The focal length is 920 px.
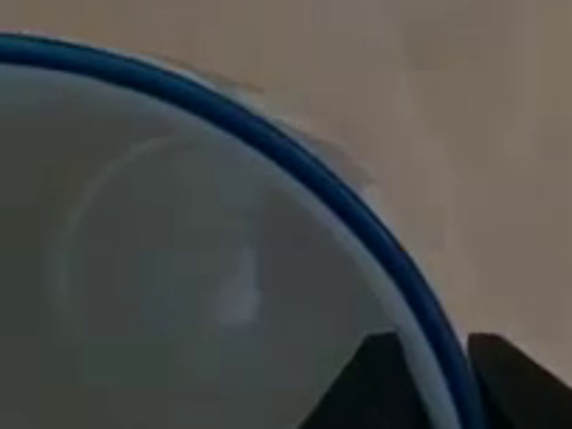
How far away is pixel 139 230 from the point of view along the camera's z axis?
16.3 cm

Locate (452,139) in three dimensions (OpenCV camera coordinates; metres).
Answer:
(0.040, -0.018, 0.215)

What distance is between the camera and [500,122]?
21.5 cm

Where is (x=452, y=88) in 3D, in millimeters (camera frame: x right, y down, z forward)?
(39, -29, 213)

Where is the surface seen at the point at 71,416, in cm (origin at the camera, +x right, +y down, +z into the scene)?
(-3.6, 3.5, 16.0)

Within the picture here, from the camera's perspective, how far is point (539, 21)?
21.1 cm

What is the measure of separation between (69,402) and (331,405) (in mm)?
88

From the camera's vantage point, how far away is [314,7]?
213mm

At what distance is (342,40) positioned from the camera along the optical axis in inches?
8.37

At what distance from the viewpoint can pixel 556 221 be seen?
0.22m

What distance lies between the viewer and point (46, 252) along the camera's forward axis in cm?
16.1

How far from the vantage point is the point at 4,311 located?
15.8cm

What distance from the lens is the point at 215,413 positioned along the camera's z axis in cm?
16.2
